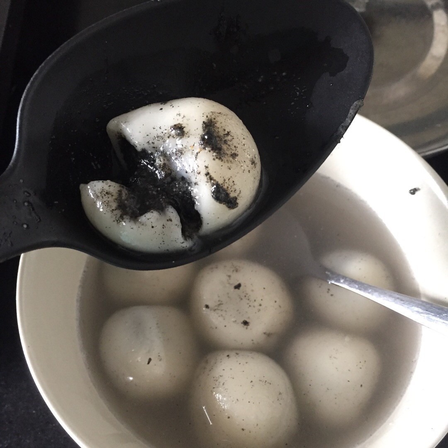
Would you say pixel (210, 60) or pixel (325, 286) is farther from the camera? Pixel (325, 286).
Which sits in front relative to the camera, the white glutinous rice ball @ (174, 175) or pixel (13, 28)? The white glutinous rice ball @ (174, 175).
How far from the camera would you say the black sesame paste filling @ (155, 190) is (cm)? Around 13.7 centimetres.
If you measured straight from the white glutinous rice ball @ (174, 175) to the black sesame paste filling @ (155, 190) with a ruler, what would you get (cm)? Around 0.5 centimetres.
Is the camera more than 30 centimetres away from pixel (209, 70)? No.
How much is the distance from pixel (13, 28) to pixel (210, 60) (cm)? Around 5.8 centimetres.
Not the pixel distance, the real one: how far is pixel (209, 70) from pixel (325, 286) (cm)? Around 6.5 centimetres.
